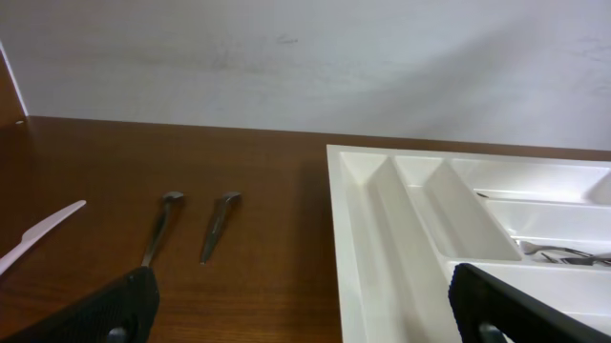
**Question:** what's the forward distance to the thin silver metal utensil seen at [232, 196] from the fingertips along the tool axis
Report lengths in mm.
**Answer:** roughly 290 mm

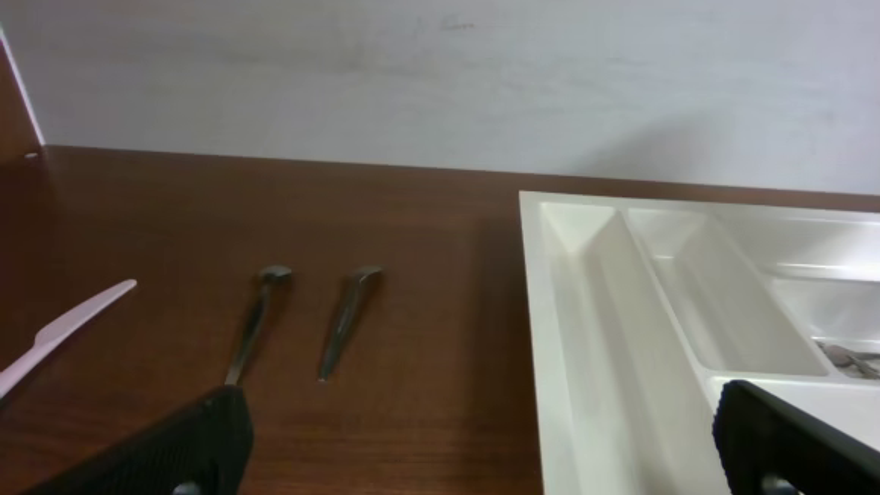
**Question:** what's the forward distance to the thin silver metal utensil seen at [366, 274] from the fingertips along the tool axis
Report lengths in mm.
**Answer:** roughly 289 mm

